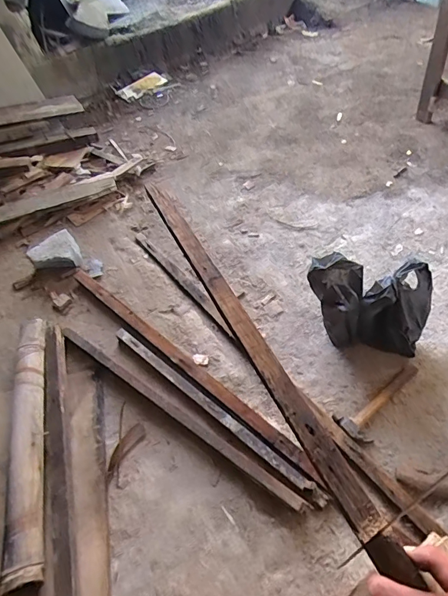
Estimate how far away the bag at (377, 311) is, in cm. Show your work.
Opposite edges: (309, 285), (433, 285)
Actual size ≈ 30.2 cm
Size in the image = 433 - 309 = 124 px
Focal length ≈ 420 px
Distance from the camera = focal length × actual size / size in the image = 420 × 30.2 / 124 = 102.3 cm
